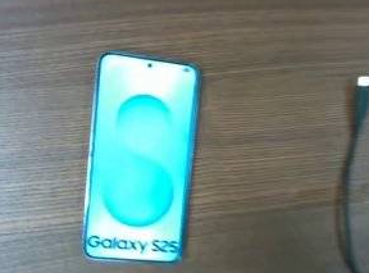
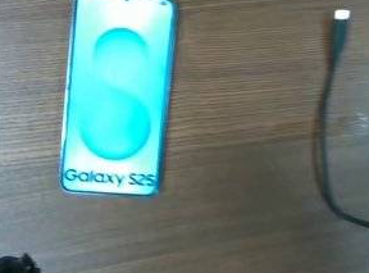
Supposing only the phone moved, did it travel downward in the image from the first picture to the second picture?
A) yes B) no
B) no
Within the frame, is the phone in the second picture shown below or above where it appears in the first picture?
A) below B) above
B) above
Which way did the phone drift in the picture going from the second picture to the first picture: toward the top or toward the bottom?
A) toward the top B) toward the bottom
B) toward the bottom
